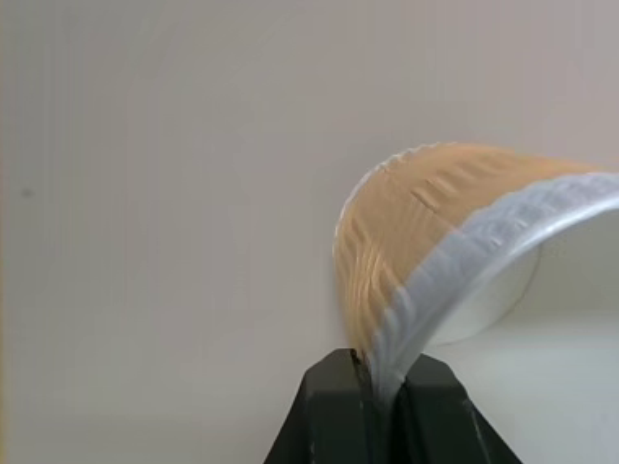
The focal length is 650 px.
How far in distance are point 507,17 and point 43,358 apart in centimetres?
16.0

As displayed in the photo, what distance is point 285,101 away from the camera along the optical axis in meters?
0.172

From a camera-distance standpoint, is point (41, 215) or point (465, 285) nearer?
point (465, 285)

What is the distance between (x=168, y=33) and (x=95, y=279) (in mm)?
68

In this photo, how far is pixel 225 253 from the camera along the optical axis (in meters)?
0.181

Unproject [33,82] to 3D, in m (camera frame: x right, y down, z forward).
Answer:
(-0.068, -0.037, 0.160)

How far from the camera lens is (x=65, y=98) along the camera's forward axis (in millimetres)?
162

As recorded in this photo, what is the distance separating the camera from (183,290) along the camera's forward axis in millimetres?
182

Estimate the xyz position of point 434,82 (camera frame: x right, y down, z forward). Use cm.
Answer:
(3.4, -4.0, 17.8)

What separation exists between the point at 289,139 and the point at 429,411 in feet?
0.371

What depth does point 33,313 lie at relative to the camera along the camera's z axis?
0.581 ft

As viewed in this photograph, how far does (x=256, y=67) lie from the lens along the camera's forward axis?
16.8 cm

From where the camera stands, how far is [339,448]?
0.067 m

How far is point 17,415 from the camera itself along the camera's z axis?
0.607ft

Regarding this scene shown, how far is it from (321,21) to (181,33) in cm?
3.6

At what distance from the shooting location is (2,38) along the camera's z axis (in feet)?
0.512

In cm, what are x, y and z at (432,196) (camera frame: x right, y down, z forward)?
(1.9, -0.5, 10.1)

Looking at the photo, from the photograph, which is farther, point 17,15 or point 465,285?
point 17,15

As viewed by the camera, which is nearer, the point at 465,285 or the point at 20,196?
the point at 465,285

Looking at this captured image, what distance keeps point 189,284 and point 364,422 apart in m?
0.118

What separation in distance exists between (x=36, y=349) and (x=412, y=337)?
0.138 meters
